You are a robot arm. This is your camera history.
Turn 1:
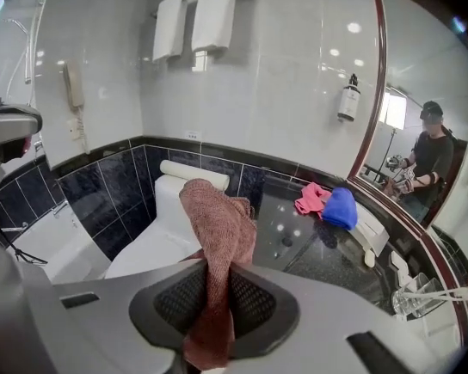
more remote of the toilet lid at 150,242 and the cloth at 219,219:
The toilet lid.
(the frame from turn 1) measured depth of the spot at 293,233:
32 cm.
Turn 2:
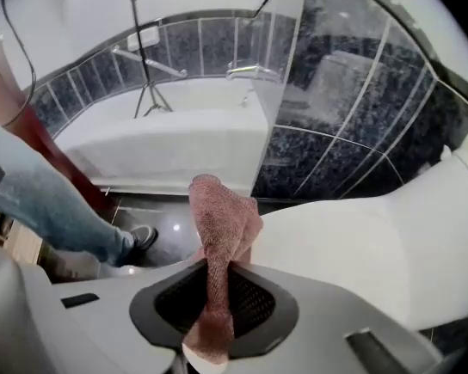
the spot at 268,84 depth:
38 cm.
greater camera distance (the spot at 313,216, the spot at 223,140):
The spot at 223,140.
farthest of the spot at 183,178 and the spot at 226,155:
The spot at 183,178.
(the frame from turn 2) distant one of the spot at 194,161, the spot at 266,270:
The spot at 194,161.
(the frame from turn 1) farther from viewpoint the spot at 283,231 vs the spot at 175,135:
The spot at 175,135.
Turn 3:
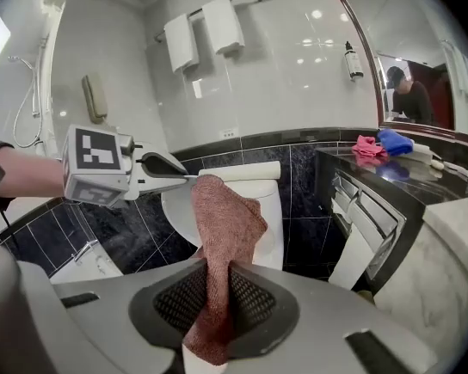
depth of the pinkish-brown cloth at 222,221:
10 cm.
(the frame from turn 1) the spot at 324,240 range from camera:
31 cm.
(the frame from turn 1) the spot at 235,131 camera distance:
55 cm.
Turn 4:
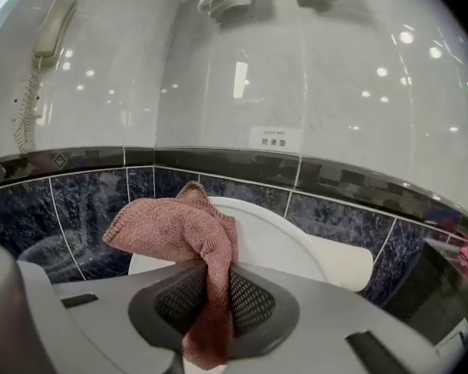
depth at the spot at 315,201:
23 cm.
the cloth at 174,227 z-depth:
9 cm.
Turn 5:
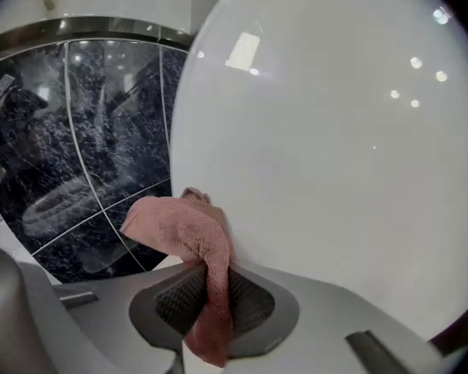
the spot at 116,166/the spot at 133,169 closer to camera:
The spot at 116,166.
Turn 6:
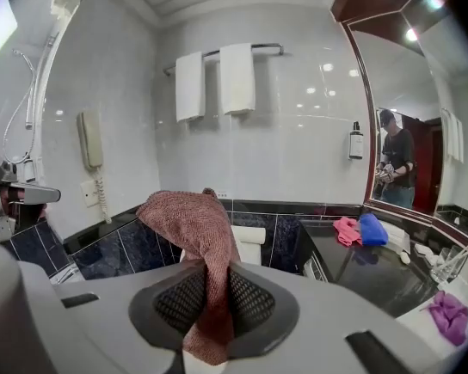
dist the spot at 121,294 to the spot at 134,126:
74 cm.
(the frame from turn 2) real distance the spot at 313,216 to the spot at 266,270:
16 cm.
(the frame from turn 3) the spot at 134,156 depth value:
16 cm.
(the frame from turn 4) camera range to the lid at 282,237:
8 cm.
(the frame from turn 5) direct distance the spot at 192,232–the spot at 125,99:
34 cm.
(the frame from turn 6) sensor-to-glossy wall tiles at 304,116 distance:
52 cm.
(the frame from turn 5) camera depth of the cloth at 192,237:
9 cm.
